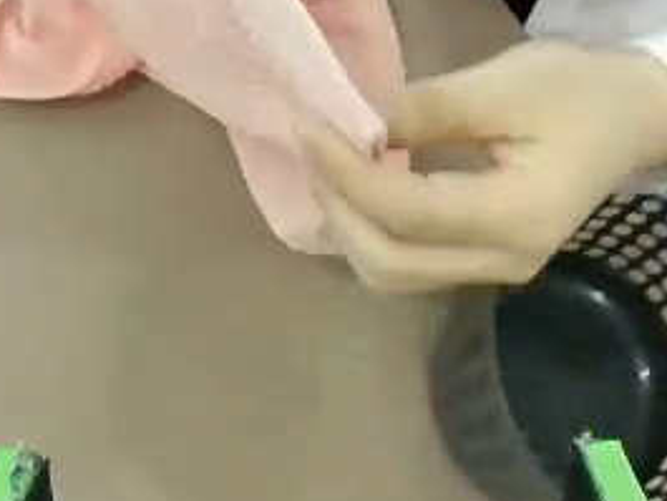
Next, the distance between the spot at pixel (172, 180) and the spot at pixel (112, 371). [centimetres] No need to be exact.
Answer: 15
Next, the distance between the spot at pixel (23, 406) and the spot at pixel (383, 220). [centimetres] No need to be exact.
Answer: 39
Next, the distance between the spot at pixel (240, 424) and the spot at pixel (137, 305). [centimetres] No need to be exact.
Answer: 11
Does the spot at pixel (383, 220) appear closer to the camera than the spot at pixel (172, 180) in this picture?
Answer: yes
